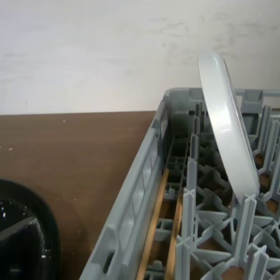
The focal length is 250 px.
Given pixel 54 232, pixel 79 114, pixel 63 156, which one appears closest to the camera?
pixel 54 232

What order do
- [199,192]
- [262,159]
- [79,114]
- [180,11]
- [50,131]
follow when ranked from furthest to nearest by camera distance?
[79,114] → [50,131] → [180,11] → [262,159] → [199,192]

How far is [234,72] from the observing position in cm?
56.6

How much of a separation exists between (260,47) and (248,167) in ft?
1.386

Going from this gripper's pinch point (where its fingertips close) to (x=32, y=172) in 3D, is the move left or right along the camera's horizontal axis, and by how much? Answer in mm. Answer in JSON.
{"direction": "left", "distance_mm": 188}

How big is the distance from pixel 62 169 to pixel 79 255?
0.183 m

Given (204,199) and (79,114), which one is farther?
(79,114)

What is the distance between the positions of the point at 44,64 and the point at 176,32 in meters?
0.311

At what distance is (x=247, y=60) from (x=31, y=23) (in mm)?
479

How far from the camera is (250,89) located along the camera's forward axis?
42.6 centimetres

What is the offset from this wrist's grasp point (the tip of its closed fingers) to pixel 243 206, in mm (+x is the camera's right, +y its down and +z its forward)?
(83, 23, 118)

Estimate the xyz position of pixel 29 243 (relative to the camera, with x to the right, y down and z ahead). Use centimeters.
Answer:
(-3.8, 3.6, 9.0)

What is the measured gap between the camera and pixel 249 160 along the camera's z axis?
222mm

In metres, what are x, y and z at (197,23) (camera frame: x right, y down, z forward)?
(0.122, -0.246, 0.524)

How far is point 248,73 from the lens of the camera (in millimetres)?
562

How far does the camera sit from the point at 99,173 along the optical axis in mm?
423

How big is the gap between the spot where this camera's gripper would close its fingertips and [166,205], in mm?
248

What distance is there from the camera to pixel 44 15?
54.6 cm

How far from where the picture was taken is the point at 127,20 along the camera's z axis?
535 millimetres

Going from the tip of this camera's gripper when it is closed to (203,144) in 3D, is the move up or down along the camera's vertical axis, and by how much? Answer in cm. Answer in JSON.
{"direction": "up", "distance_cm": 2.7}

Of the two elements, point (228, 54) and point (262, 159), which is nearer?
point (262, 159)

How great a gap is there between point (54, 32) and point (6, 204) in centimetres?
37.9

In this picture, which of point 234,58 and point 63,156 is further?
point 234,58

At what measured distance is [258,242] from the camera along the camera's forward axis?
262mm

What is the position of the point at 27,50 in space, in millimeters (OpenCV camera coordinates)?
(-250, -202, 585)

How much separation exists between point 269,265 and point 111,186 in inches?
9.25

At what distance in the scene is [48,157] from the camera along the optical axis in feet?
1.568
